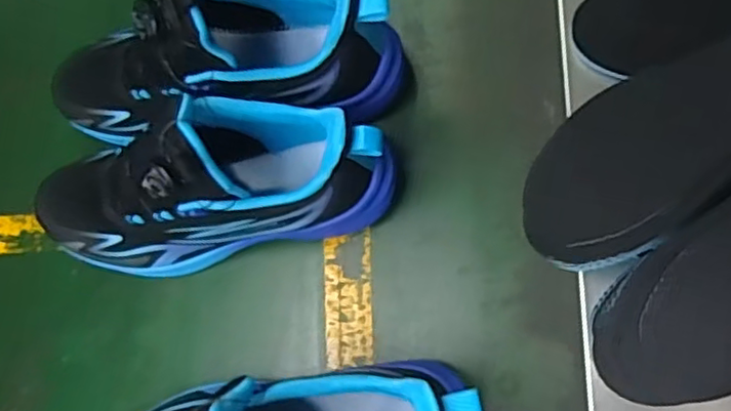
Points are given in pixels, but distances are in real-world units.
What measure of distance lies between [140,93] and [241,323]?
0.19 metres

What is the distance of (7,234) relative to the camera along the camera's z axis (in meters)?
0.61

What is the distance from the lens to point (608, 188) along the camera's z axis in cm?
36.8

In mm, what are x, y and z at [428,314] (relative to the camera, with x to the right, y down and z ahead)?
(48, 83, 494)

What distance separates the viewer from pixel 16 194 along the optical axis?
0.61 meters

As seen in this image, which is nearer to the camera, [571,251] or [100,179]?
[571,251]

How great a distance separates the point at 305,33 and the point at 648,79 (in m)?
0.28

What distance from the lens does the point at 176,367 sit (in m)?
0.54

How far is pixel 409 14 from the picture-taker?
55.0 cm

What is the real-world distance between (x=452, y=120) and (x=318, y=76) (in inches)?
4.80

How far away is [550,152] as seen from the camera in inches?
15.05

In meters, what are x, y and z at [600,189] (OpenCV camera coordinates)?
(0.135, -0.009, 0.369)

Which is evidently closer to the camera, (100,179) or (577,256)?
(577,256)

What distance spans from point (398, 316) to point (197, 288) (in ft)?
0.58

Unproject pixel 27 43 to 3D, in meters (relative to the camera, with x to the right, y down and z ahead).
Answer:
(-0.306, -0.146, 0.639)

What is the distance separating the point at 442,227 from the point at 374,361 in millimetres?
116

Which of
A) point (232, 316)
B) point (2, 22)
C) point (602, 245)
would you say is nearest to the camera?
point (602, 245)

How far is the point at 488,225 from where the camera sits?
0.50m

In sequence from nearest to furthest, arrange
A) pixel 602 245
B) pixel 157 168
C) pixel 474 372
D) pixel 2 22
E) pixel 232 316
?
pixel 602 245
pixel 157 168
pixel 474 372
pixel 232 316
pixel 2 22

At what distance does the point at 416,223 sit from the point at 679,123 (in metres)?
0.21

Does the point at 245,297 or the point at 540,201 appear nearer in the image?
the point at 540,201

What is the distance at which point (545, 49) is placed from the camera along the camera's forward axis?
20.00 inches

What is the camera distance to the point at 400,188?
1.731 ft
